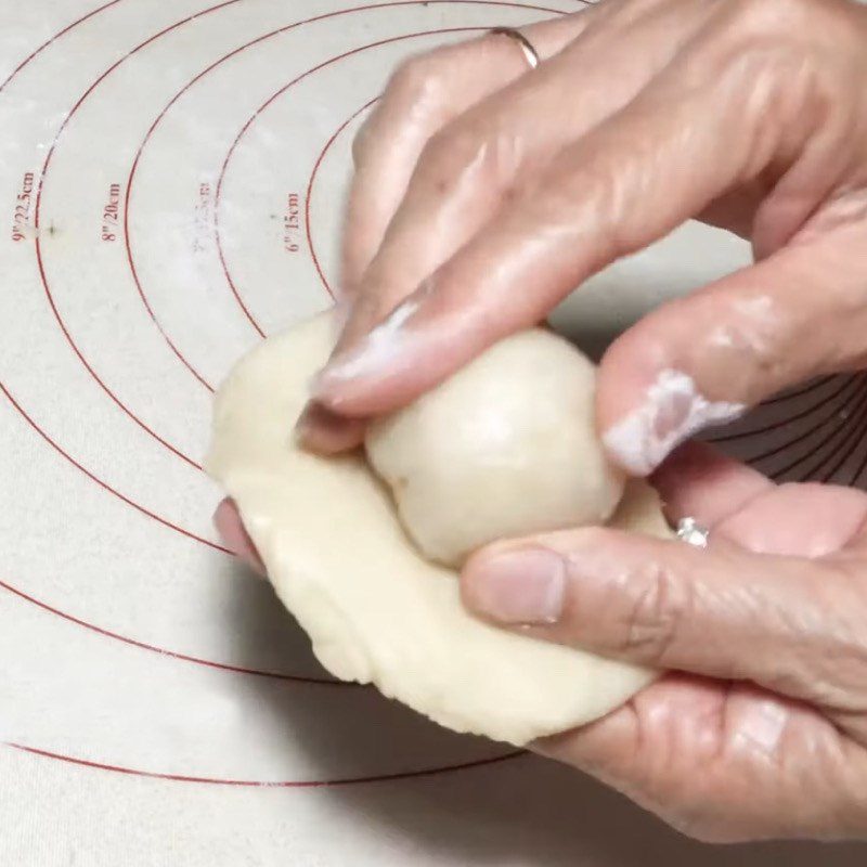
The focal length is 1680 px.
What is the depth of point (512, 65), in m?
0.387
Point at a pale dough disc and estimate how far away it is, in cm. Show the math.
Location: (386, 572)
Opposite edges: (217, 406), (568, 728)
Apparent span = √((568 - 217)² + (728 - 406)²) = 476 px
Real span ≈ 9.0 cm
Depth = focal length × real span / apparent span = 1680 × 9.0 / 476 = 31.8 cm
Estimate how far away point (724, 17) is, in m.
0.342
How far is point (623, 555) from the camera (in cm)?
30.7
